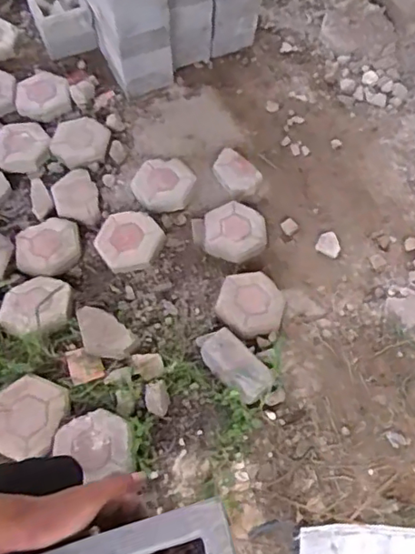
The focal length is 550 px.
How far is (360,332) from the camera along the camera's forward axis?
1.70m

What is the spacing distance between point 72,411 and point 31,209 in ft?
2.36

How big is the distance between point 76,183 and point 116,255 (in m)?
0.28

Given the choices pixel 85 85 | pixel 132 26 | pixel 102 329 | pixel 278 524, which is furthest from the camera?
pixel 85 85

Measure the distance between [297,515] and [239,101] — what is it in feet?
4.83

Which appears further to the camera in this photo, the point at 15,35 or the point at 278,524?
the point at 15,35

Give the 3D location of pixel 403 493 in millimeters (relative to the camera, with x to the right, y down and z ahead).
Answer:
(500, 547, 1420)

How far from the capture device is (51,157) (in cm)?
191.3

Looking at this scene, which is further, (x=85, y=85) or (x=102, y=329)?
(x=85, y=85)

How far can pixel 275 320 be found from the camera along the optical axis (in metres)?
1.64

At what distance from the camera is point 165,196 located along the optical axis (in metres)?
1.81

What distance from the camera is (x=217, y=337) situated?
5.246 ft

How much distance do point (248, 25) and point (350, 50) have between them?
461 mm

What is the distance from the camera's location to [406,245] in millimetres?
1856

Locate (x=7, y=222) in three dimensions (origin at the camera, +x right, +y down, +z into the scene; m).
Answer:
(-0.651, -0.181, 1.822)

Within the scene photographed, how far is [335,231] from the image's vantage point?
6.199ft

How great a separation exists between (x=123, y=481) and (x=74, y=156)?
1.58m

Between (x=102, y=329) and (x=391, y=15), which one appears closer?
(x=102, y=329)

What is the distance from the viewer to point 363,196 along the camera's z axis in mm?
1974

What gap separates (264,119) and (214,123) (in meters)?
0.20

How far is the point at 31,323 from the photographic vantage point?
1.60 meters

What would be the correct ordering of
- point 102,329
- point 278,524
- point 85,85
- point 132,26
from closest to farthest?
point 278,524 → point 102,329 → point 132,26 → point 85,85

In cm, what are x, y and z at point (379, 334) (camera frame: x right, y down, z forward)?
(53.3, 17.6, 169.8)
